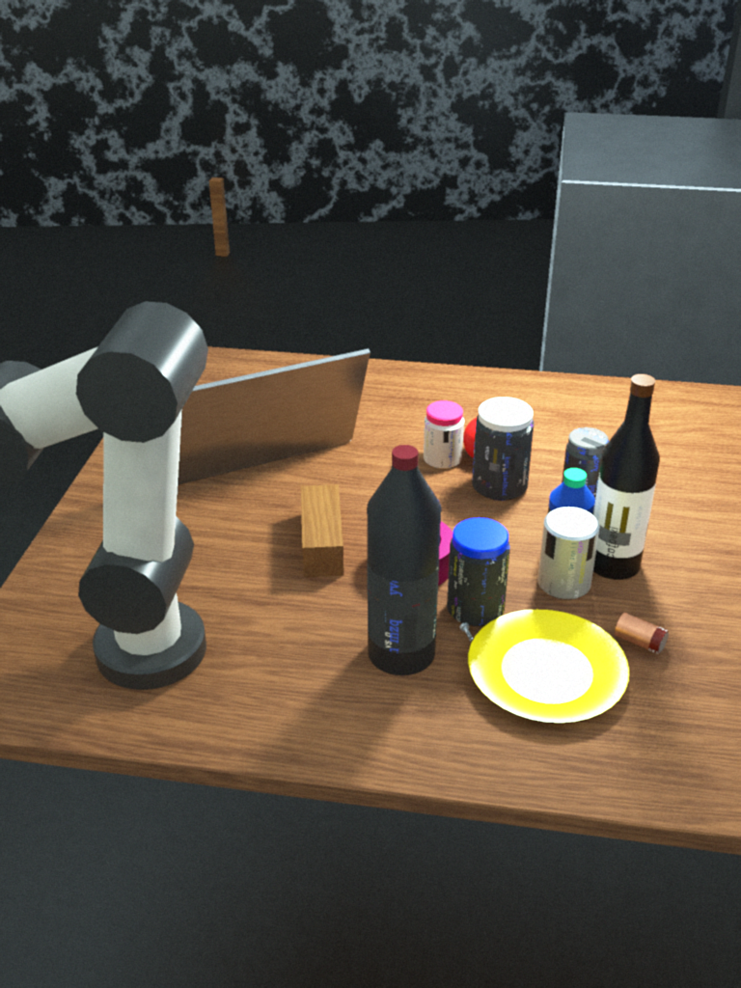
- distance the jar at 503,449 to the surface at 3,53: 3.71 m
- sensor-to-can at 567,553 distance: 1.44 m
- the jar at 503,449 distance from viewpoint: 1.62 m
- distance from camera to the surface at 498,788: 1.22 m
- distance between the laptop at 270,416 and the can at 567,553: 0.52 m
